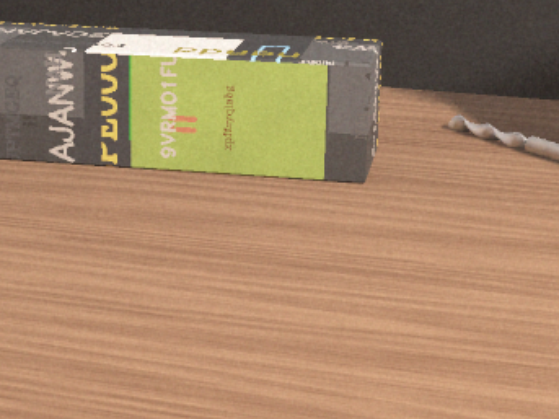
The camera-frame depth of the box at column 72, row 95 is 43.4cm.
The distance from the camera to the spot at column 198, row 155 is 43.3cm.
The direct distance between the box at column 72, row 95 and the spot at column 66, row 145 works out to 1.7cm.
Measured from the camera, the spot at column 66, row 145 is 43.9cm away.
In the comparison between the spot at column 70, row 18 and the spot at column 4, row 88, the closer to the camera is the spot at column 4, row 88.
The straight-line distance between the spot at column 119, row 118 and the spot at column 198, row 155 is 2.7cm.
